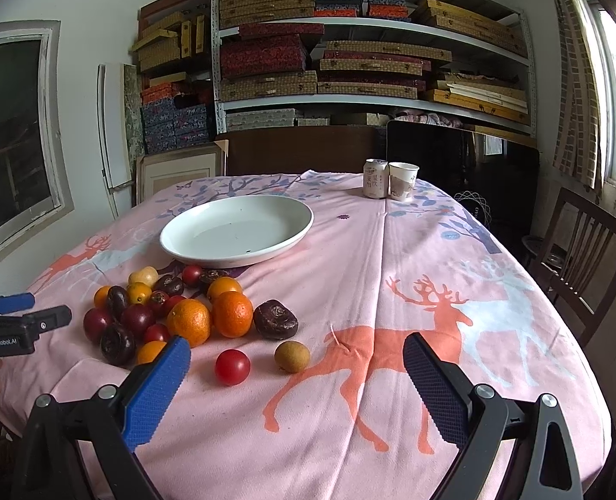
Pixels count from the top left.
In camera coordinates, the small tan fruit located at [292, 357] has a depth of 203 mm.
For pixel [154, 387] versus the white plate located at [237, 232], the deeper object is the white plate located at [237, 232].
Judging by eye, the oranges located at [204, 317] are 227 mm from the camera.
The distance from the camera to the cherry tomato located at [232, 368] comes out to 189 mm.
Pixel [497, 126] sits 1142 mm from the camera.
